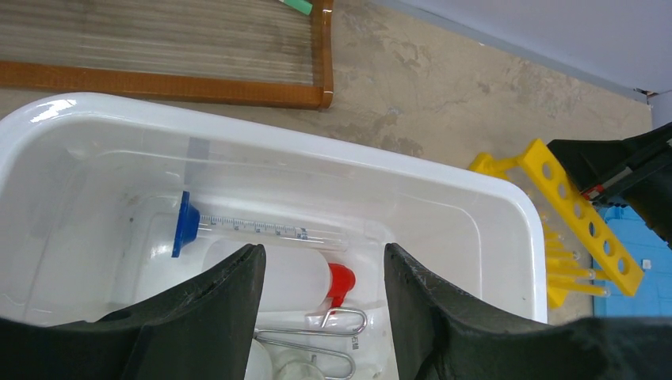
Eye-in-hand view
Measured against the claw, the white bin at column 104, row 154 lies left.
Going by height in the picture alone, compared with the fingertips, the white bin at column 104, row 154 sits higher.
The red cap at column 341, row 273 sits 21 cm from the gripper's fingertips.
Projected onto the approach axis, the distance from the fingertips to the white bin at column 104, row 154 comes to 7 cm.
